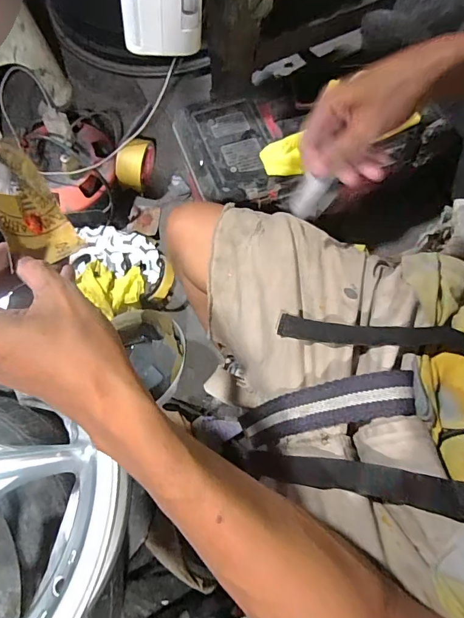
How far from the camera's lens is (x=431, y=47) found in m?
0.341

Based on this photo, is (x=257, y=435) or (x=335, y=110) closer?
(x=335, y=110)

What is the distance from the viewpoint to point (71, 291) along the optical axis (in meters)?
0.242

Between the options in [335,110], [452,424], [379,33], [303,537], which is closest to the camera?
[303,537]

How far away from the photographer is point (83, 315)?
0.760 feet

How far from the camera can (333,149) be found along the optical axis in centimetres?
40.7

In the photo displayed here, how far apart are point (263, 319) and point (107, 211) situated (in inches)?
16.56

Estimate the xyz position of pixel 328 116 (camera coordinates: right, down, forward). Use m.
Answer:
(0.091, -0.185, 0.393)

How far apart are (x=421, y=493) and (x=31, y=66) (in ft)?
3.001

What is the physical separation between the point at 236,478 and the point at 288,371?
0.568ft

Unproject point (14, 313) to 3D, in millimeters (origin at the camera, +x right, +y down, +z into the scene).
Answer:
(-129, 3, 225)

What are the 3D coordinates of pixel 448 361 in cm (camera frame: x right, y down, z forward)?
(18.2, 4.4, 36.5)

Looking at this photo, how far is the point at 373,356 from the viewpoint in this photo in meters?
0.392

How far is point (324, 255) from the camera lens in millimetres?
487

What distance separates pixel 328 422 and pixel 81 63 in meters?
0.951

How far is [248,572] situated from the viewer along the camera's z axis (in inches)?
9.23

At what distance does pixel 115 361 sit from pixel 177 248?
1.098ft

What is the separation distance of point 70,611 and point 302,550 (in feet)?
0.700

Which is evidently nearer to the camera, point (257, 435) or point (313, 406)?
point (313, 406)

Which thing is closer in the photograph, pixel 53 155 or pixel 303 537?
pixel 303 537

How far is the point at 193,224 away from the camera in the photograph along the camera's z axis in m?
0.530

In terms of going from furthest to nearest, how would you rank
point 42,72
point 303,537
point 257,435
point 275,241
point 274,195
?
point 42,72 > point 274,195 > point 275,241 > point 257,435 > point 303,537

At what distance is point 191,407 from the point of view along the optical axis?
687 mm
